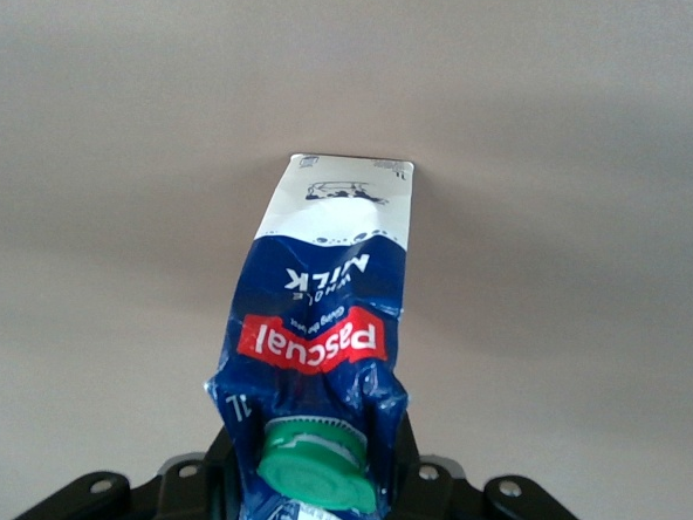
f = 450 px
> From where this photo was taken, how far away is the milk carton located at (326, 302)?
15.3 cm
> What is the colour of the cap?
The cap is green.
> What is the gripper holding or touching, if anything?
A Pascual milk carton
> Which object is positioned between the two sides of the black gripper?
The milk carton is positioned between the two sides of the black gripper.
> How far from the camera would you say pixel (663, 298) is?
29.5 cm
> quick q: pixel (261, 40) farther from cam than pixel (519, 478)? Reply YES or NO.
YES
